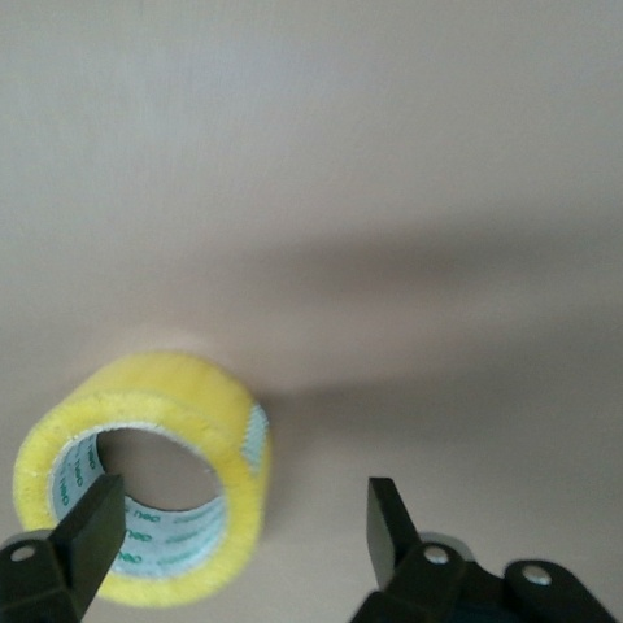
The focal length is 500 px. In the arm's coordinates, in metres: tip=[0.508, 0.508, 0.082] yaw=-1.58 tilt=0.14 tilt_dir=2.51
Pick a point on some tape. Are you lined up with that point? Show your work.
Tape: pixel (178, 557)
Where the gripper would land: (274, 391)
Offset right in the image ≈ -0.040 m
Offset up in the image ≈ -0.060 m
Image right, in the arm's axes = (cos(yaw), sin(yaw)) = (cos(-1.58), sin(-1.58)) = (-0.009, -1.000)
Image up, in the arm's axes = (-sin(yaw), cos(yaw)) = (1.000, -0.009)
Move = offset right × image right + offset up × image up = -0.040 × (-0.009, -1.000) + (-0.060) × (1.000, -0.009) = (-0.060, 0.041) m
Target = tip + move = (0.508, 0.508) + (-0.060, 0.041) = (0.448, 0.549) m
Length of the move = √((-0.060)² + 0.041²) = 0.073 m
Lined up (within 0.02 m)? 0.073 ≥ 0.02, so no
